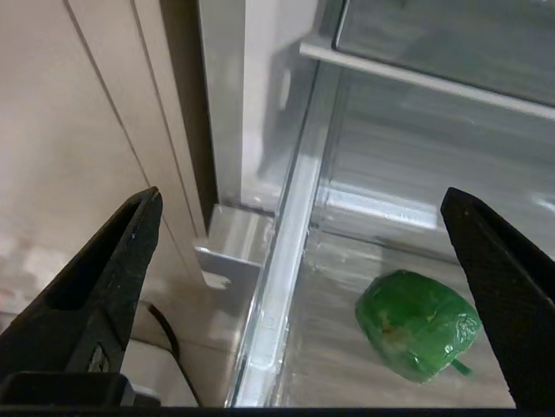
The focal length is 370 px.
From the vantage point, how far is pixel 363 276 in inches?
15.07

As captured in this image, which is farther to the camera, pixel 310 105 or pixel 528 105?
pixel 310 105

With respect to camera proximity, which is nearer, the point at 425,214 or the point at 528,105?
the point at 528,105

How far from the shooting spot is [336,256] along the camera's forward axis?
0.389 metres

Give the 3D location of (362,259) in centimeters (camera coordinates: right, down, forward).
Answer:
(8.8, 5.3, 38.8)

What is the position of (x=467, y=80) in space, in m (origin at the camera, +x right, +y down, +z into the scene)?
(0.114, -0.076, 0.223)

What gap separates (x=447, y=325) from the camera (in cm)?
23.9

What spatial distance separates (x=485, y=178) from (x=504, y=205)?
0.032m

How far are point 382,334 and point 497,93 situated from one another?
6.65 inches

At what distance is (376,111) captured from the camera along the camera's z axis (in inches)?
14.97

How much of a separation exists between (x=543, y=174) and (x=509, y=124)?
0.060m

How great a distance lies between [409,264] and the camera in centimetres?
38.7

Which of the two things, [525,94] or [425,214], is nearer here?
[525,94]

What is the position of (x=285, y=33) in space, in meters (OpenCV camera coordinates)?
(0.004, -0.094, 0.200)

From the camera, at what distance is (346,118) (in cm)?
37.7

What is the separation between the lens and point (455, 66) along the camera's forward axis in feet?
0.723

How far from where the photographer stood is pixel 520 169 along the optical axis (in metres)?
0.374

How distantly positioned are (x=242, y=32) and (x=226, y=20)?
0.010m

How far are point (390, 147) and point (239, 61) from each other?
0.701 feet

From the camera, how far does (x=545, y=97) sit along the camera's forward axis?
22.1cm

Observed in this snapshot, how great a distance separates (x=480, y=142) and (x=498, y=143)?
1.9 centimetres
